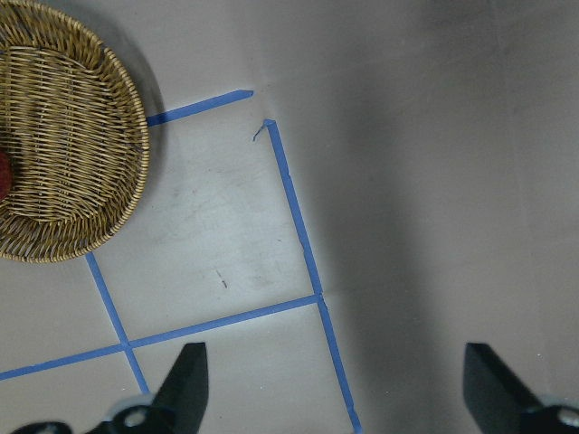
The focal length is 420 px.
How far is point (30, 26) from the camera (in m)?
0.399
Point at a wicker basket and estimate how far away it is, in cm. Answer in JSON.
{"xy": [75, 135], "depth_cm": 43.8}
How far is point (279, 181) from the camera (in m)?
0.451
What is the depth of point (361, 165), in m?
0.445
